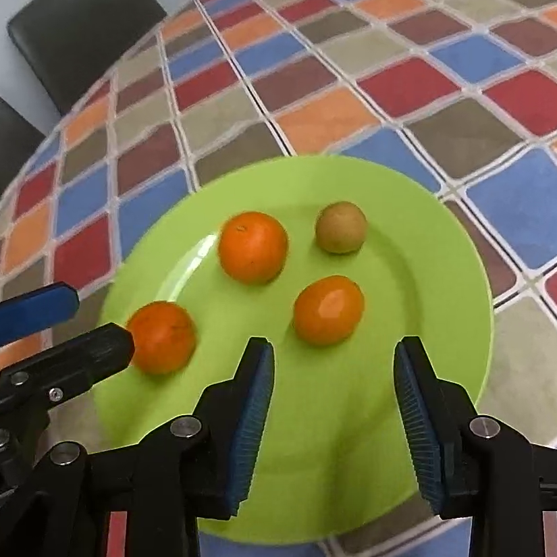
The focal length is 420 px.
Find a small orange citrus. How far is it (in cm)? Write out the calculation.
Location: (254, 242)
Opposite edges: (243, 282), (261, 212)
Size in pixels = sqrt((261 - 243)^2 + (282 - 212)^2) = 72 px
Actual size ≈ 3.9 cm
Depth = focal length * actual size / size in pixels = 420 * 3.9 / 72 = 22.8 cm
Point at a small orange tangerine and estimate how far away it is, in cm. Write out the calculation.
Location: (329, 308)
Opposite edges: (294, 310), (362, 310)
Size in pixels = 362 - 294 = 68 px
Actual size ≈ 3.3 cm
Depth = focal length * actual size / size in pixels = 420 * 3.3 / 68 = 20.4 cm
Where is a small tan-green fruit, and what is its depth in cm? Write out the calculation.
Location: (340, 223)
Opposite edges: (341, 202), (341, 254)
Size in pixels = 254 - 202 = 52 px
Actual size ≈ 2.8 cm
Depth = focal length * actual size / size in pixels = 420 * 2.8 / 52 = 22.6 cm
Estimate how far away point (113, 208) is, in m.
0.32
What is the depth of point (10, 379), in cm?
9.6
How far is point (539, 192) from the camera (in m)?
0.24
